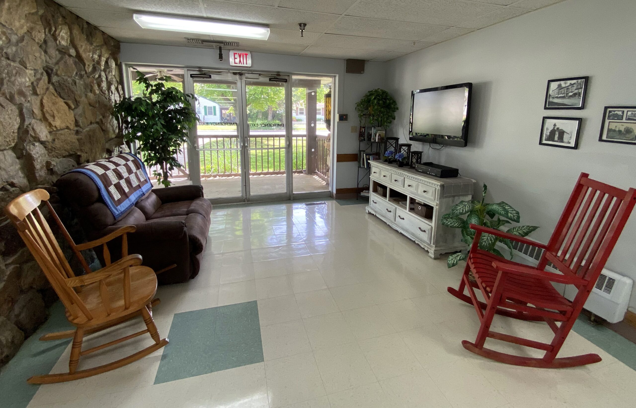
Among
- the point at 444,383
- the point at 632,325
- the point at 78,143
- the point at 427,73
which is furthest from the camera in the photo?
the point at 427,73

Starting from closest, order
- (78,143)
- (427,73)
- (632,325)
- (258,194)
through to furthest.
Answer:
(632,325)
(78,143)
(427,73)
(258,194)

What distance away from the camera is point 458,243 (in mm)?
3439

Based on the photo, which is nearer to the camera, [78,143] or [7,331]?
[7,331]

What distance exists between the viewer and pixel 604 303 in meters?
2.25

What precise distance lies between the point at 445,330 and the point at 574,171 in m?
1.62

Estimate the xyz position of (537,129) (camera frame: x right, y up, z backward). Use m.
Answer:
(1.92, 0.65, -2.80)

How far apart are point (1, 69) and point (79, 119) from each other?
0.98 m

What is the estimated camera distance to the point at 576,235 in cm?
227

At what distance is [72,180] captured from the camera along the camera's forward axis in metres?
2.30

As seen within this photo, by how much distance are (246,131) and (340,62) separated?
185cm

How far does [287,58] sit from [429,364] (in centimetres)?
444

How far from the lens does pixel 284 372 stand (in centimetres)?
182

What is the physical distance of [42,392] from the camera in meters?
1.68

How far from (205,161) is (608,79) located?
495 centimetres

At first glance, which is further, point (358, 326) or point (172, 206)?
point (172, 206)

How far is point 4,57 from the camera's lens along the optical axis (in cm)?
206

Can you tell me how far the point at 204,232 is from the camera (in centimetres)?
303

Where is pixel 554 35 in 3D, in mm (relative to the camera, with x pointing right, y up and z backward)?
(1931, 1378, -2623)

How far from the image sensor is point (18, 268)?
2086 mm

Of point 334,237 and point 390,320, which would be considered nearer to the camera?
point 390,320

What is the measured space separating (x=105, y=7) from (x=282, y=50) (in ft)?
7.31

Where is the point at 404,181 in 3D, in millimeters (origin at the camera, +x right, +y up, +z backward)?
(1028, 273, -3828)
